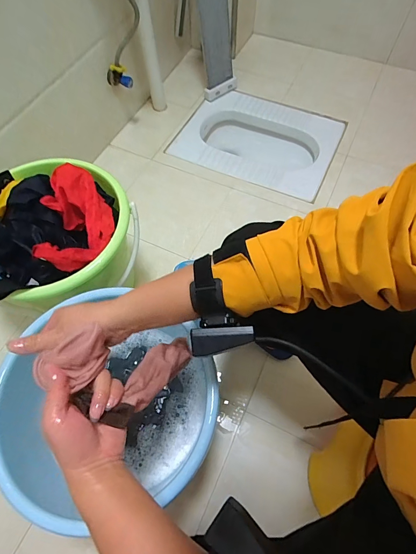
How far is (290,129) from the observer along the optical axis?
115.3 centimetres

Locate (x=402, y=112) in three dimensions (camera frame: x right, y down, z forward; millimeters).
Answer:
(707, -598, 1162)

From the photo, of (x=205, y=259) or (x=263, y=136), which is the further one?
(x=263, y=136)

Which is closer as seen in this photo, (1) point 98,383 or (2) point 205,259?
(1) point 98,383

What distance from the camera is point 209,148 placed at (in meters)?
1.090

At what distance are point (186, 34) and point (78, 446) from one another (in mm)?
1464

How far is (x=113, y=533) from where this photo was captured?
0.813 ft

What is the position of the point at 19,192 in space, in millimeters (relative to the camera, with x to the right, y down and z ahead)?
(-376, -169, 638)

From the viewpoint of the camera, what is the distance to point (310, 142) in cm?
114.8

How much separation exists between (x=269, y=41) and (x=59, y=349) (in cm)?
145.2

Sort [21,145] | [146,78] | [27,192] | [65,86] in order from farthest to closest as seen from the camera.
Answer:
1. [146,78]
2. [65,86]
3. [21,145]
4. [27,192]

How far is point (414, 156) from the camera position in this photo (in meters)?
1.086

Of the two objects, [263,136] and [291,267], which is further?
[263,136]

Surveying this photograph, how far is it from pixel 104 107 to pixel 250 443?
1.042 metres

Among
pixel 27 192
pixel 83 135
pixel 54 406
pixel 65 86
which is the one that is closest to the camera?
pixel 54 406

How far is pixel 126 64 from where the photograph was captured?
0.997 metres

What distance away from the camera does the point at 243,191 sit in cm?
101.4

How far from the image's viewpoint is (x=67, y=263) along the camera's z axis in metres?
0.569

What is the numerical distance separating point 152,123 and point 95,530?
1196 millimetres

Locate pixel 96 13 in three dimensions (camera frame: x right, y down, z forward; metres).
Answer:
(-0.289, -0.684, 0.829)

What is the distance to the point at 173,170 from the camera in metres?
1.065

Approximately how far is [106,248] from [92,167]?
8.36 inches

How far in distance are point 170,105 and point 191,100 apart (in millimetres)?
78
